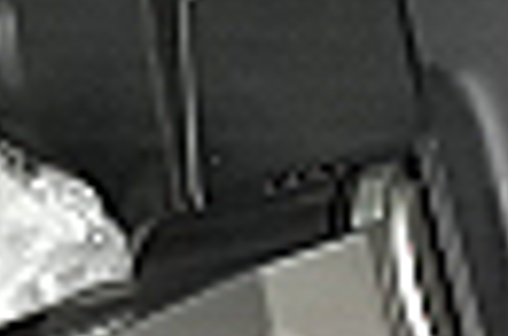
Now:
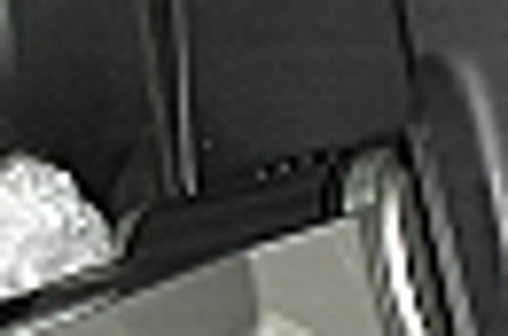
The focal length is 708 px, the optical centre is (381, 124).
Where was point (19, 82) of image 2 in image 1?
[35, 97]
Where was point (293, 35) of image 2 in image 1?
[307, 45]
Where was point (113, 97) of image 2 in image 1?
[129, 111]
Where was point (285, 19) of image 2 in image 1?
[299, 30]
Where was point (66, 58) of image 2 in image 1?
[81, 73]
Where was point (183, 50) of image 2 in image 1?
[198, 63]
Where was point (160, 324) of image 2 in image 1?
[199, 316]
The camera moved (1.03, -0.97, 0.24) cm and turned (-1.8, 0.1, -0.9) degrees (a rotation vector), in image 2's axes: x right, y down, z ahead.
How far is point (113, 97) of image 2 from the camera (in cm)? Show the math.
Same point in image 1: (129, 111)
Lens distortion: small
With the camera's turn undone = (129, 111) rotated by (1.8, -0.1, 0.9) degrees = (128, 85)
Disparity in x = 128 - 113 = 15 px
Pixels from centre = 128 - 381 = -253 px
Depth = (focal length * move right - pixels from centre * move ahead) / disparity = (708 * 1.03 - (-253) * 0.24) / 15 = (729.24 - (-60.72)) / 15 = 789.96 / 15 = 52.7 cm
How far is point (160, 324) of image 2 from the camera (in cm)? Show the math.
Same point in image 1: (199, 316)
Lens distortion: small
With the camera's turn undone = (199, 316) rotated by (1.8, -0.1, 0.9) degrees = (196, 290)
Disparity in x = 196 - 160 = 36 px
Pixels from centre = 196 - 381 = -185 px
Depth = (focal length * move right - pixels from centre * move ahead) / disparity = (708 * 1.03 - (-185) * 0.24) / 36 = (729.24 - (-44.4)) / 36 = 773.64 / 36 = 21.5 cm
